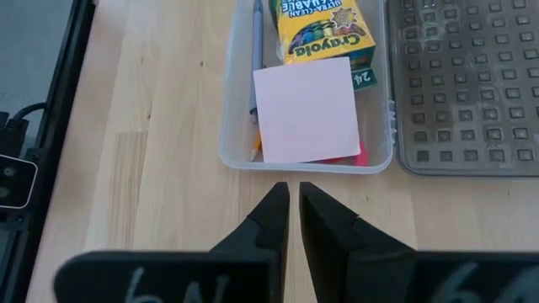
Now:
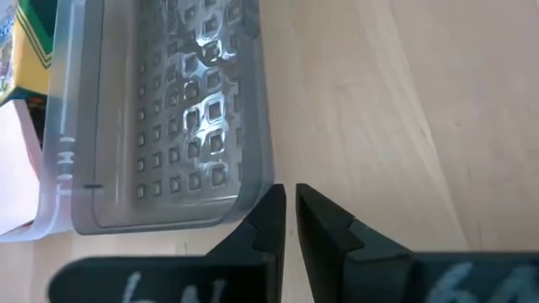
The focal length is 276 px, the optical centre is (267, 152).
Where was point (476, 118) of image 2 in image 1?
out of view
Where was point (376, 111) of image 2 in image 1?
out of view
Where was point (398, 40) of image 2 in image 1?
out of view
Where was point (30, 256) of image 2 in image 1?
[235, 188]
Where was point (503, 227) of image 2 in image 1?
out of view
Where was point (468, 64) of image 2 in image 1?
out of view
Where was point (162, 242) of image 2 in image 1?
[397, 191]
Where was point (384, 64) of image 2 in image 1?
out of view
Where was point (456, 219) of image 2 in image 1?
out of view
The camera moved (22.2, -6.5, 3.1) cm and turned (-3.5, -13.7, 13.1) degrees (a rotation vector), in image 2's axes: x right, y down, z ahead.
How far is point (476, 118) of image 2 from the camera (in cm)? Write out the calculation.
In image 1: out of view, so can't triangulate
Depth by eye: about 11.0 cm
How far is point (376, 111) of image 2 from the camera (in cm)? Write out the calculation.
In image 1: out of view, so can't triangulate
Depth by eye: about 12.7 cm
